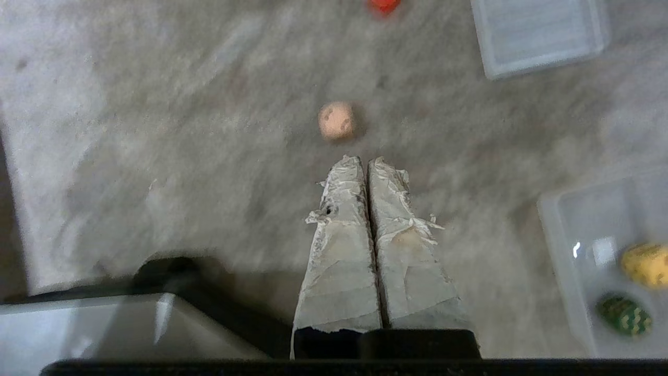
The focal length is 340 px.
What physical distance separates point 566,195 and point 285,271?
501 mm

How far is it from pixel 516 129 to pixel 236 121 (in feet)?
1.59

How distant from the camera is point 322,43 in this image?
0.58 meters

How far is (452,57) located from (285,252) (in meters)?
0.44

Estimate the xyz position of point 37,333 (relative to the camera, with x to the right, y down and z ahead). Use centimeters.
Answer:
(-33.8, 16.1, 38.5)

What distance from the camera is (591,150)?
0.56 meters

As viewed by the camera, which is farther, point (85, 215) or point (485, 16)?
point (85, 215)

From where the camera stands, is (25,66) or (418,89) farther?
(25,66)

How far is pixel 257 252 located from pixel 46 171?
442mm

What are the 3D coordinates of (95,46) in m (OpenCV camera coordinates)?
(-0.446, -0.273, 0.626)

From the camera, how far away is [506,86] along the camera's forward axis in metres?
0.56

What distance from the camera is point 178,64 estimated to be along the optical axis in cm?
61.2

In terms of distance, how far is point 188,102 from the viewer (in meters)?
0.61

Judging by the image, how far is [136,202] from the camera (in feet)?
2.08

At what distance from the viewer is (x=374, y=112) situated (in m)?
0.58

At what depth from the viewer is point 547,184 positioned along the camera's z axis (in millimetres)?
565

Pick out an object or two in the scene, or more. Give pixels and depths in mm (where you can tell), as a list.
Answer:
- tan die (336, 121): 539 mm
- clear box (561, 245)
- yellow die (645, 264): 513 mm
